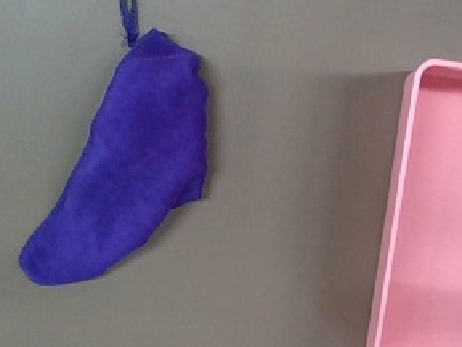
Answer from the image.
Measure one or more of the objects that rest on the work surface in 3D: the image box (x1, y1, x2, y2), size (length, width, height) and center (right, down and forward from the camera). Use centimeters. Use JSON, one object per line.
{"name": "purple cloth", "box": [19, 31, 209, 286], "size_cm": [25.4, 10.5, 5.1], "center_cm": [-8.9, 1.2, 55.7]}

